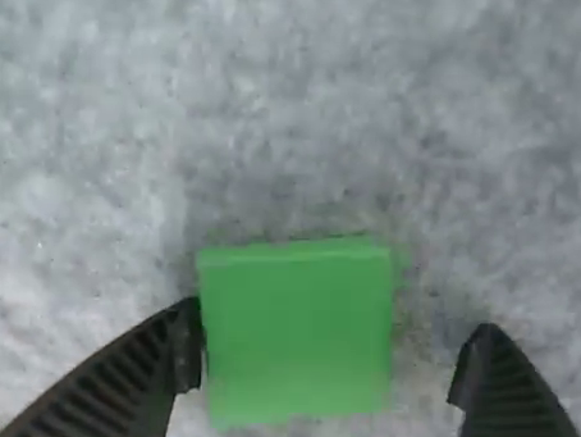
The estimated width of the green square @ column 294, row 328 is 0.038 m.
